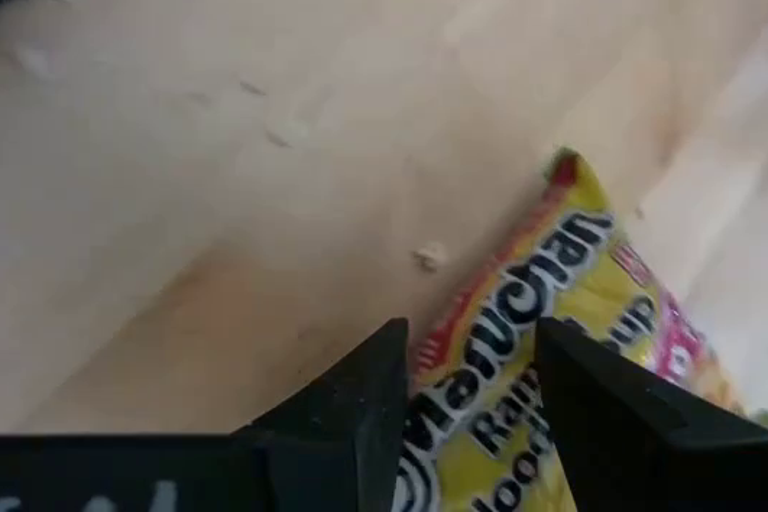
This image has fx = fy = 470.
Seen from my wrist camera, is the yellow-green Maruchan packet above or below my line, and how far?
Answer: down: 1.1 in
